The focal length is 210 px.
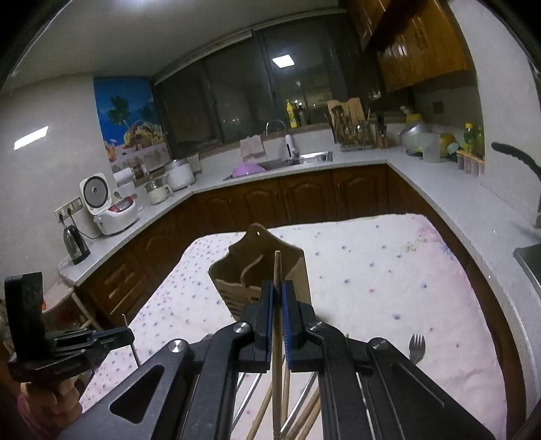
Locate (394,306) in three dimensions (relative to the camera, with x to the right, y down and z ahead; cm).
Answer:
(22.0, 13.6, 32.1)

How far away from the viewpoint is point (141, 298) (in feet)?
3.369

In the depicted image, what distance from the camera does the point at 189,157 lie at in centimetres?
201.2

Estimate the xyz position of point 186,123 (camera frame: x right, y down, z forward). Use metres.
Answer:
(-1.014, -1.247, 2.007)

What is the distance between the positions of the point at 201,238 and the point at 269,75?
5.726 ft

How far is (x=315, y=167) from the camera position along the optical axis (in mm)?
1234

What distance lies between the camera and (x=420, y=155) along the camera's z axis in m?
1.015

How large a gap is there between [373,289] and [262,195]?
3.802 ft

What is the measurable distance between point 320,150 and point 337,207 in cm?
62.7

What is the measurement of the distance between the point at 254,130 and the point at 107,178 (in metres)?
1.443

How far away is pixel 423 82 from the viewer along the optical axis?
2.566 feet

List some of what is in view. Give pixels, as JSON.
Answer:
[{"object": "rice cooker", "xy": [108, 206]}, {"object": "kettle", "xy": [76, 243]}, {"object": "wooden chopstick", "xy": [277, 266]}, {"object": "sink", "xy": [301, 159]}]

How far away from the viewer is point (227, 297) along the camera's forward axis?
0.351m

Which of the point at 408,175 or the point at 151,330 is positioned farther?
the point at 408,175

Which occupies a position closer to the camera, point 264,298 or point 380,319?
point 264,298

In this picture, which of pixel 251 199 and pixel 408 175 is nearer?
pixel 408 175

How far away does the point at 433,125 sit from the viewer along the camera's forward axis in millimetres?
1101

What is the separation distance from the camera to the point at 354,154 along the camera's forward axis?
134.7cm
